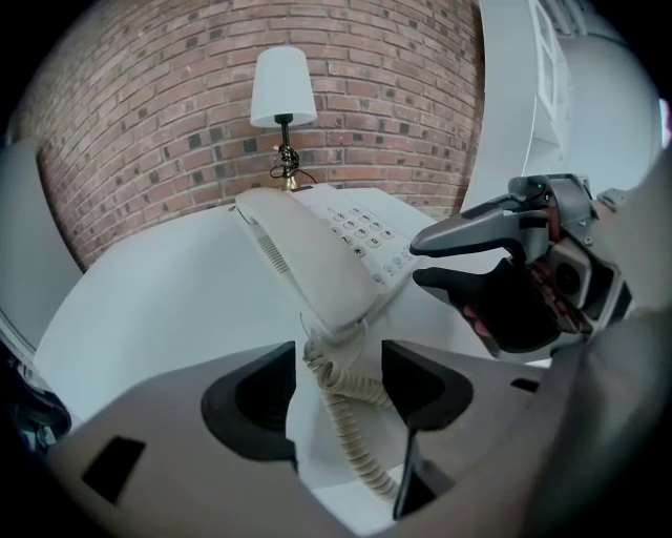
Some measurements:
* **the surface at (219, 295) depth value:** 16.9 cm
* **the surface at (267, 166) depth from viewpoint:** 42.6 cm
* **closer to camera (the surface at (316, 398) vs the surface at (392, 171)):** the surface at (316, 398)
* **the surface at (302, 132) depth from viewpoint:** 39.4 cm
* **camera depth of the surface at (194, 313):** 14.7 cm
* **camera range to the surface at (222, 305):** 15.9 cm
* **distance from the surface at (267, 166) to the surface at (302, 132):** 15.2 cm
